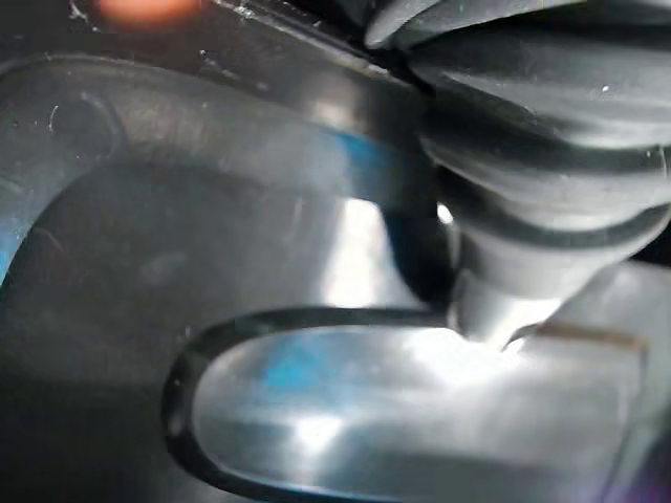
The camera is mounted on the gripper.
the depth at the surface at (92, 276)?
0.082 m.
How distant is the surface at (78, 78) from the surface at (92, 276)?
0.046 m.
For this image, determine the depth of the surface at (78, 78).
0.071 m.
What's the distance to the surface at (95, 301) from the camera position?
0.083 m.
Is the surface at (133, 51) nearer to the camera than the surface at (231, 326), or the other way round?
The surface at (133, 51).
